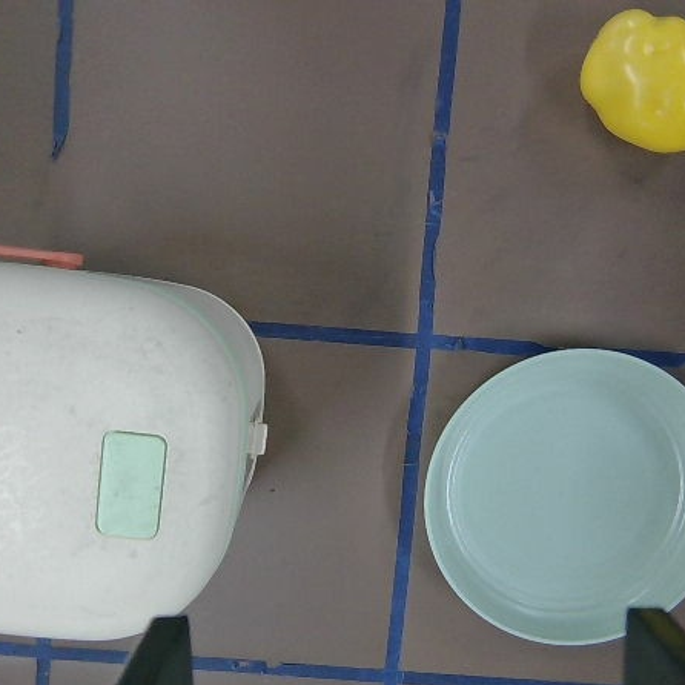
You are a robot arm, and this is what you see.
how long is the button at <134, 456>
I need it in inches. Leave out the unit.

1.7

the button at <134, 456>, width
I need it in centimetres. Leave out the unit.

2.5

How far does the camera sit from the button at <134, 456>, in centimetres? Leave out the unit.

29.3

